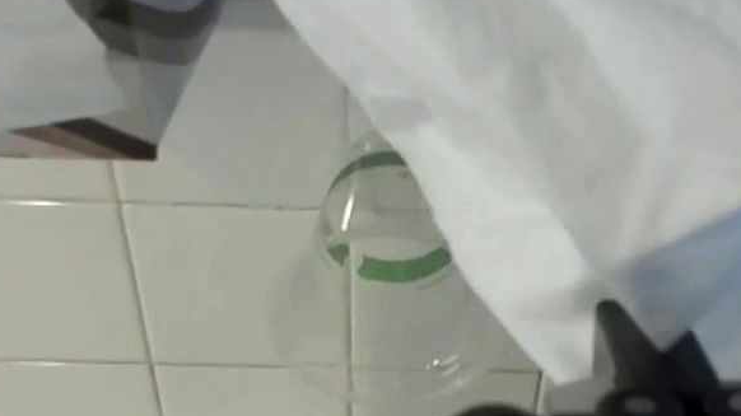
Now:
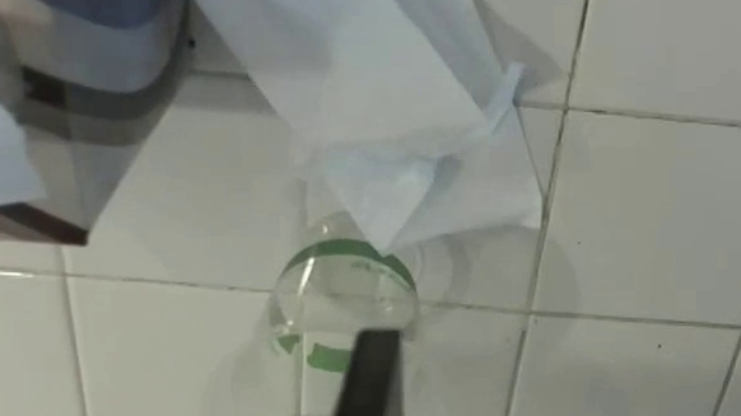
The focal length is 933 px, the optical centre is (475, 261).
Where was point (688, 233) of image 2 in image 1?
hidden
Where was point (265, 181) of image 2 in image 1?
[307, 100]
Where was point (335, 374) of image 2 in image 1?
[389, 286]
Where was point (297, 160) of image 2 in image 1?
[337, 78]
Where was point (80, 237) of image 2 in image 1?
[150, 152]
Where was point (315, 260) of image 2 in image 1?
[359, 174]
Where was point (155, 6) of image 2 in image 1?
out of view
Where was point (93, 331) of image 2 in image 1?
[149, 256]
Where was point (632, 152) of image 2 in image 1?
hidden
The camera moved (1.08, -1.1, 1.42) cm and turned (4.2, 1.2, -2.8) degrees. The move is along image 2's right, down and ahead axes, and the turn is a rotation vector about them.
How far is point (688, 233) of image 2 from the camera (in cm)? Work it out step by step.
Match in image 1: hidden, so can't triangulate
Depth by eye: about 43.5 cm
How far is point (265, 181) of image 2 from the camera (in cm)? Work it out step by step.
Match in image 1: (307, 100)
Lens distortion: small
Without the rotation = (307, 100) rotated by (-4.2, -1.2, 2.8) degrees = (295, 161)
Parallax in x = 295 - 265 = 30 px
Pixels from centre = 295 - 475 = -180 px
Depth = (focal length * move right - pixels from centre * move ahead) / parallax = (933 * 1.08 - (-180) * 1.42) / 30 = (1007.64 - (-255.6)) / 30 = 1263.24 / 30 = 42.1 cm
